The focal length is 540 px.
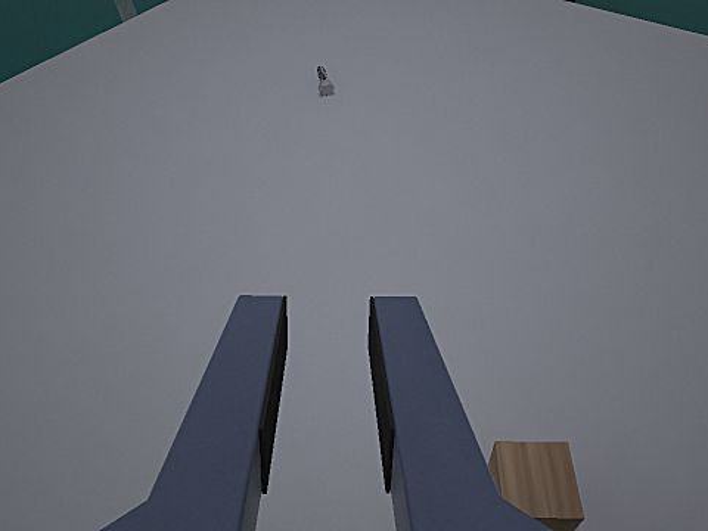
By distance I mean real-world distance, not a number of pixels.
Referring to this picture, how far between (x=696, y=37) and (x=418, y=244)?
28.2 centimetres

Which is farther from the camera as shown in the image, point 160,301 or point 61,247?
point 61,247

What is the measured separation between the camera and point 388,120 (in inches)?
13.91

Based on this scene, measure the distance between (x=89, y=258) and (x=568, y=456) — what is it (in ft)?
0.835

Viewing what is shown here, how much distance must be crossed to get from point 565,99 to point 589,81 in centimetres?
2.7

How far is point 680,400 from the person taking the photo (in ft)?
0.711

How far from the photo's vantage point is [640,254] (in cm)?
26.6

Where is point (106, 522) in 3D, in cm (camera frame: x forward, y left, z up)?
(20.4, 9.4, -9.8)

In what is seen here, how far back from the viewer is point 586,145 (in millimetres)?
321

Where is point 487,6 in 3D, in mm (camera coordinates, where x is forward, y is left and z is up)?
(442, -110, 213)

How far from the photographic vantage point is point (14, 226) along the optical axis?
1.038ft

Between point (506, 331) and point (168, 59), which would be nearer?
point (506, 331)

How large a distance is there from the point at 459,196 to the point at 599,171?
0.082 metres

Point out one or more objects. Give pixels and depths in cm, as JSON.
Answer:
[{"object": "block", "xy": [539, 481], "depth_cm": 17.8}, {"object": "bolt", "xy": [325, 86], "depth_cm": 37.1}]

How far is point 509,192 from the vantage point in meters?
0.301

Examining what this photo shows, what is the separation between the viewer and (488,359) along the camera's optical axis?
235 mm

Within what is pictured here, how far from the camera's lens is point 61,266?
292 mm
